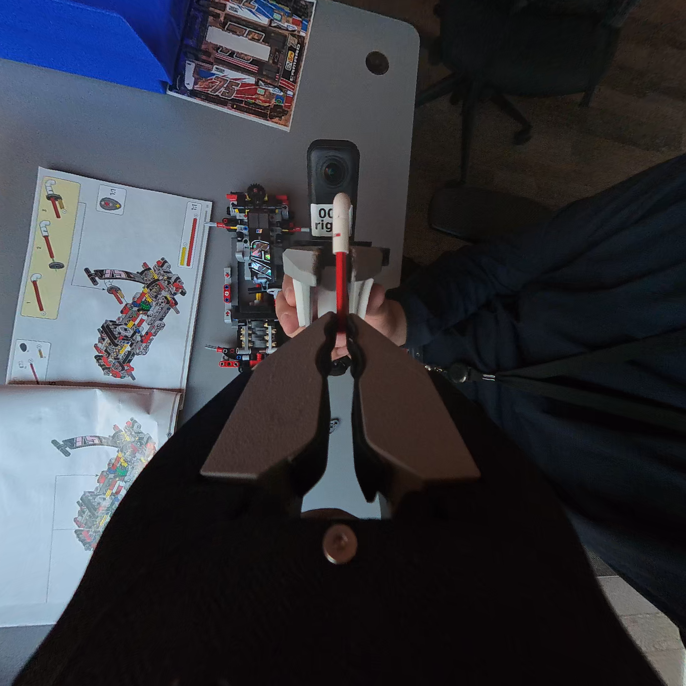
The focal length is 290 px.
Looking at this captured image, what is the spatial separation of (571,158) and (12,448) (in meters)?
1.948

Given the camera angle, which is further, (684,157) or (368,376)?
(684,157)

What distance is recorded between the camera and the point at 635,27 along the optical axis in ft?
4.498

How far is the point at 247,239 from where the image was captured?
14.36 inches

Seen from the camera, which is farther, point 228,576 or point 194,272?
point 194,272

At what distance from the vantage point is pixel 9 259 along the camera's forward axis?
33.8 centimetres

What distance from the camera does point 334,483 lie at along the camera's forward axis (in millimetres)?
395

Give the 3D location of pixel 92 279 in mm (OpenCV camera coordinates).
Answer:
(-305, -78, 350)

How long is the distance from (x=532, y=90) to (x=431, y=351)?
92.9 cm

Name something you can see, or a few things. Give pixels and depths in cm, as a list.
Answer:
- red axle (341,289): 14.2 cm
- blue bin (85,37): 30.3 cm
- white elbow connector (341,222): 14.4 cm
- dark sleeve (538,297): 35.3 cm
- partly built brick car chassis (256,274): 34.0 cm
- grey table (148,137): 37.0 cm

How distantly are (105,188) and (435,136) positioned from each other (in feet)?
4.040

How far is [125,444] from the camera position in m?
0.336

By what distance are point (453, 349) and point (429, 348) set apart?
34mm

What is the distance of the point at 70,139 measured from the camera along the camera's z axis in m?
0.354

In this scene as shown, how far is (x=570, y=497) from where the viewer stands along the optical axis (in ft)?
1.039

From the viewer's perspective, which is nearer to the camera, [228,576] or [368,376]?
[228,576]

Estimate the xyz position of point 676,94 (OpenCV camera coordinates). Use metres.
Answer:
(1.622, -1.212, 1.401)

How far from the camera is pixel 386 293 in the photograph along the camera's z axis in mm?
380
